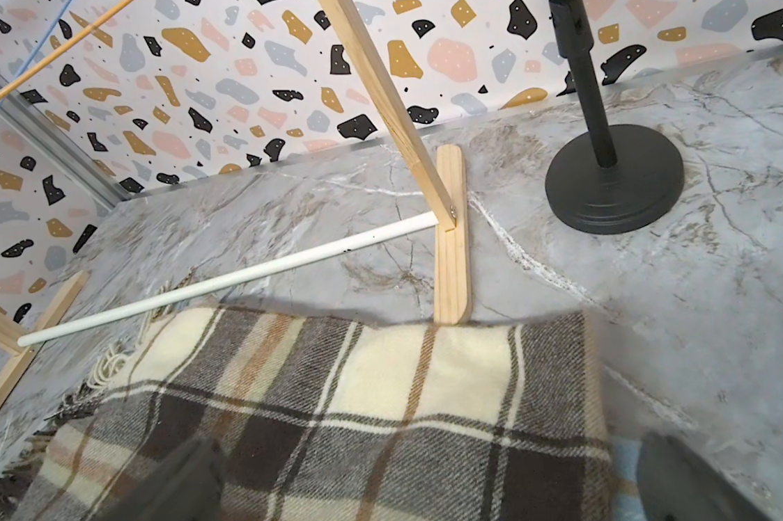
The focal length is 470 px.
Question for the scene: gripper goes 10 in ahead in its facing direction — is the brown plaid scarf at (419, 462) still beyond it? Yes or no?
No.
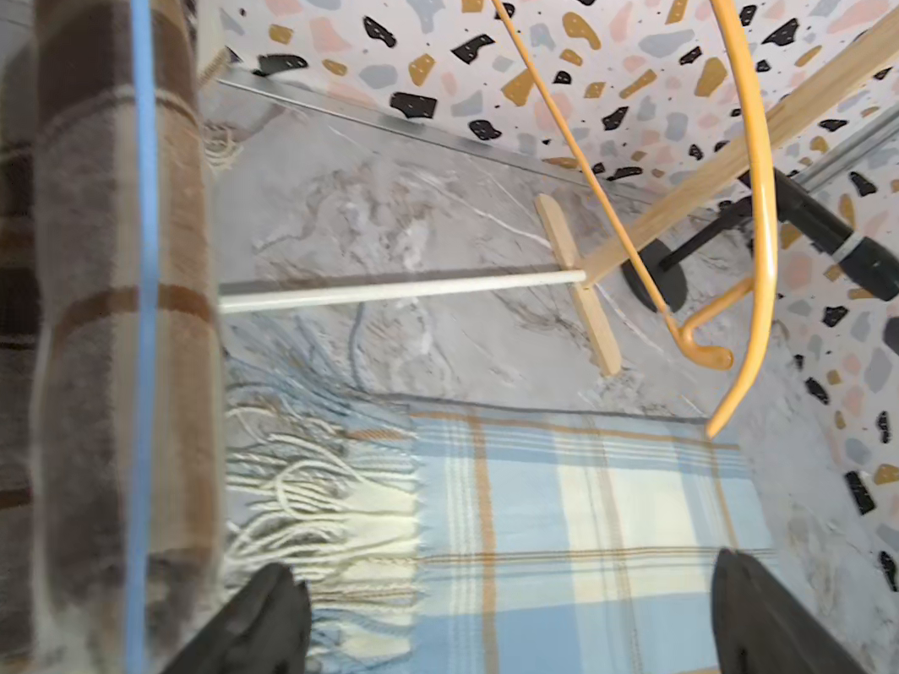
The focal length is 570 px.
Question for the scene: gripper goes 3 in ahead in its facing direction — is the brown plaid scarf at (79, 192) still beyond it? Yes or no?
Yes.
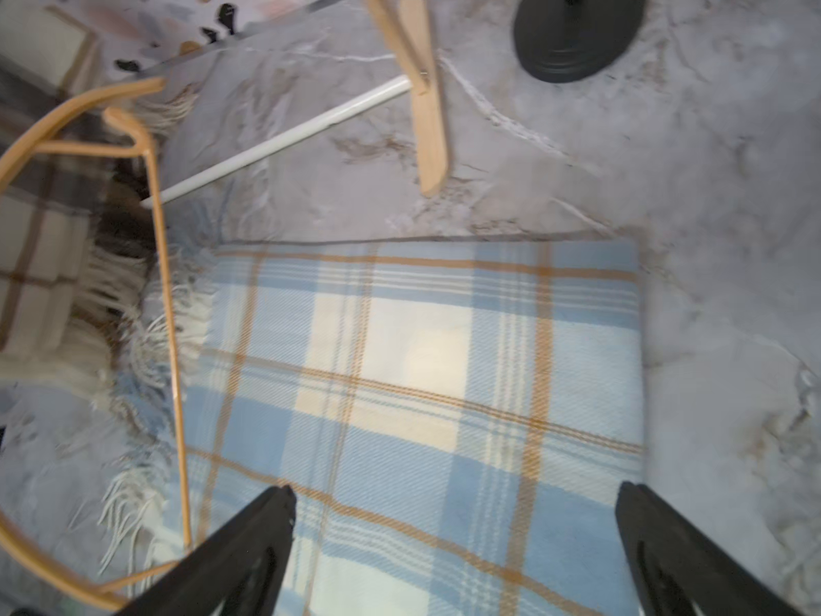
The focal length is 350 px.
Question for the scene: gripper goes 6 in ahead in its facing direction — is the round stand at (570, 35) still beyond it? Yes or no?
Yes.
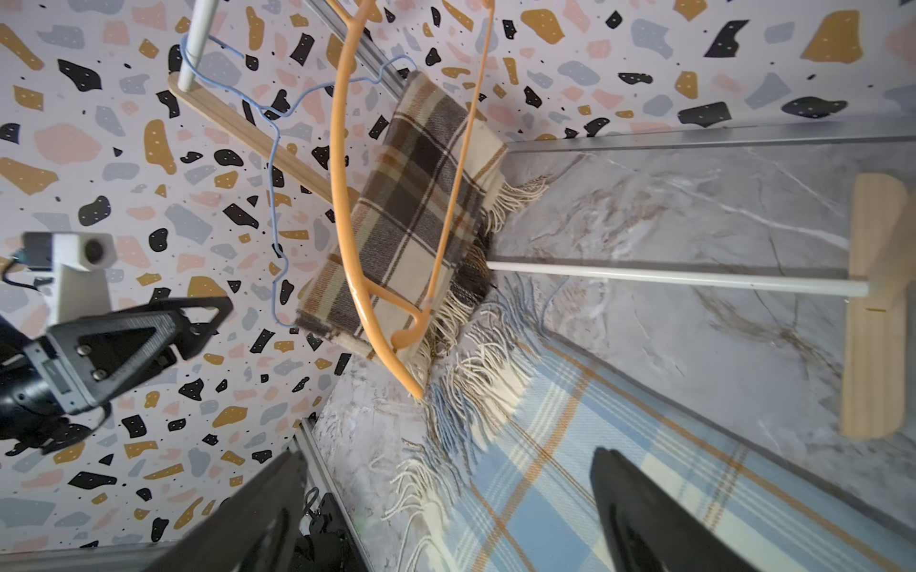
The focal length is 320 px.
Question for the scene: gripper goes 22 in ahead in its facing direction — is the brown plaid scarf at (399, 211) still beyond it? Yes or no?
No.
